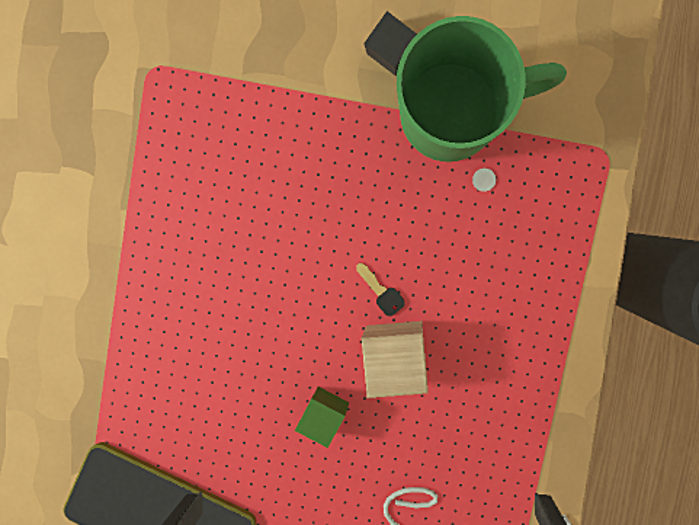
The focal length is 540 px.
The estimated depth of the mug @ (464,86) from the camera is 0.42 meters.
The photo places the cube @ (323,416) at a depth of 0.43 meters.
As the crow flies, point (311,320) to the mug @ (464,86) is 0.22 meters.
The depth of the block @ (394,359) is 0.40 meters.
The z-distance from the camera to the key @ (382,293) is 0.44 meters.
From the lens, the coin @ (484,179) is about 0.43 meters away.
